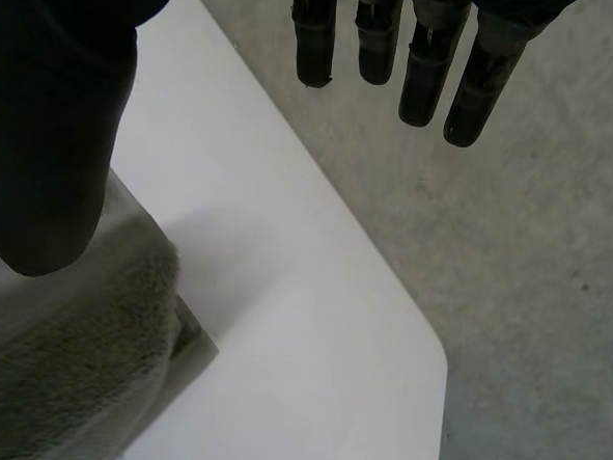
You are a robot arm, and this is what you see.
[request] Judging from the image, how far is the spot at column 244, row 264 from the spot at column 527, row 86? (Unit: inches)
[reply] 16.1
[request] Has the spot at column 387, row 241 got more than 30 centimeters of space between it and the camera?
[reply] yes
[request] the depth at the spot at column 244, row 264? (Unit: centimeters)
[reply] 37.1
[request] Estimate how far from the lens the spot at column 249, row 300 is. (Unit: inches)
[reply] 13.8
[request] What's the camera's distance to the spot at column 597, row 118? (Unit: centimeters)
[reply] 48.7
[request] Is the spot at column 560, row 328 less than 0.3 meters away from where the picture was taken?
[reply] no
